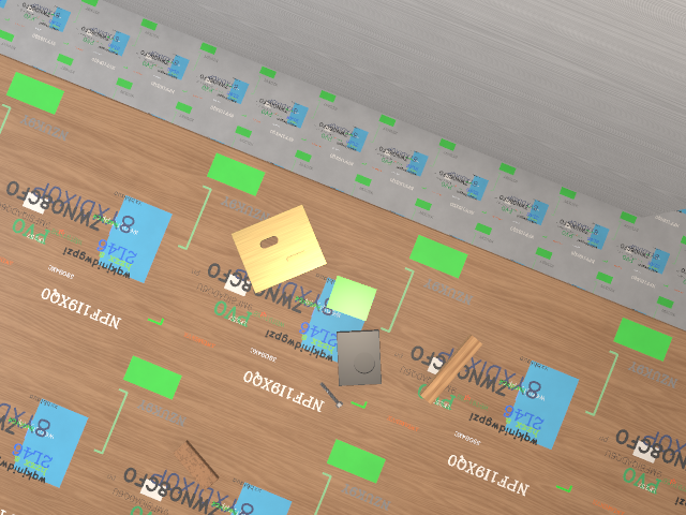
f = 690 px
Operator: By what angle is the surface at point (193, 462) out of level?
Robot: About 1 degree.
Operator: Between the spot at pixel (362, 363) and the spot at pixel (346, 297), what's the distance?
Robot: About 9.0 cm.
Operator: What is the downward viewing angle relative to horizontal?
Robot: About 88 degrees.
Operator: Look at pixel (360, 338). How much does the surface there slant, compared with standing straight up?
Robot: About 90 degrees.
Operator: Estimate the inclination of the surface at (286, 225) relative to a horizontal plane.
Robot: About 0 degrees.
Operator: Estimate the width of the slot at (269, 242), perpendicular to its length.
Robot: About 1.1 cm.
